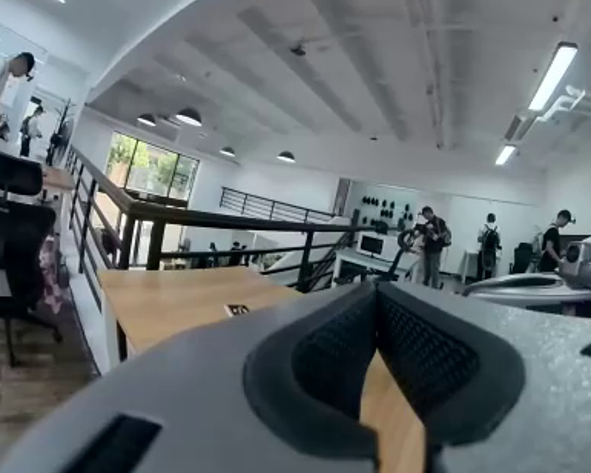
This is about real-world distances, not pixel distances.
dist point (487, 163) to point (482, 83): 2.85 m
range to point (220, 125): 6.73 m
estimated depth of point (178, 85): 5.24 m
point (482, 83) camera range: 2.05 m
point (287, 143) z distance from camera: 6.99 m
